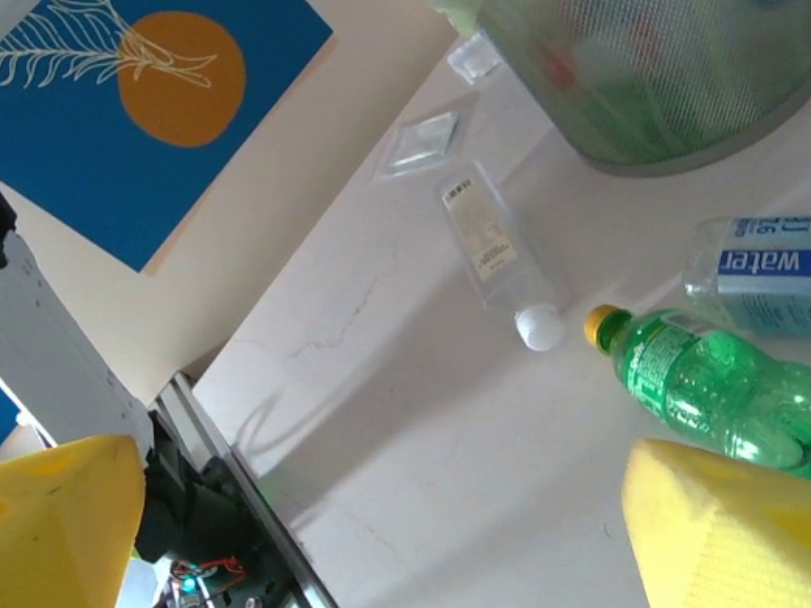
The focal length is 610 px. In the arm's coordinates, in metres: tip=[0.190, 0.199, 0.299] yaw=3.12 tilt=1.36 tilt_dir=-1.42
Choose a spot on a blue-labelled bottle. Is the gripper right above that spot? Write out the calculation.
Blue-labelled bottle: pixel (797, 272)
Going straight down, the gripper lands: below the picture
Gap right in the picture ≈ 0.086 m
Gap up in the picture ≈ 0.176 m
Picture right, in the arm's axes = (cos(yaw), sin(yaw)) = (cos(3.12), sin(3.12)) = (-1.000, 0.022)
Picture up, in the arm's axes = (-sin(yaw), cos(yaw)) = (-0.022, -1.000)
Move = gap right × picture right + gap up × picture up = 0.086 × (-1.000, 0.022) + 0.176 × (-0.022, -1.000) = (-0.090, -0.174) m
Goal = tip + move = (0.190, 0.199) + (-0.090, -0.174) = (0.100, 0.025) m
Length of the move = √((-0.090)² + (-0.174)²) = 0.196 m
Lined up (within 0.02 m)? 0.196 ≥ 0.02, so no
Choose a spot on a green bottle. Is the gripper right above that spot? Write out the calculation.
Green bottle: pixel (727, 389)
Going straight down, the gripper lands: below the picture
Gap right in the picture ≈ 0.032 m
Gap up in the picture ≈ 0.129 m
Picture right, in the arm's axes = (cos(yaw), sin(yaw)) = (cos(3.12), sin(3.12)) = (-1.000, 0.022)
Picture up, in the arm's axes = (-sin(yaw), cos(yaw)) = (-0.022, -1.000)
Move = gap right × picture right + gap up × picture up = 0.032 × (-1.000, 0.022) + 0.129 × (-0.022, -1.000) = (-0.035, -0.128) m
Goal = tip + move = (0.190, 0.199) + (-0.035, -0.128) = (0.155, 0.071) m
Length of the move = √((-0.035)² + (-0.128)²) = 0.133 m
Lined up (within 0.02 m)? 0.133 ≥ 0.02, so no
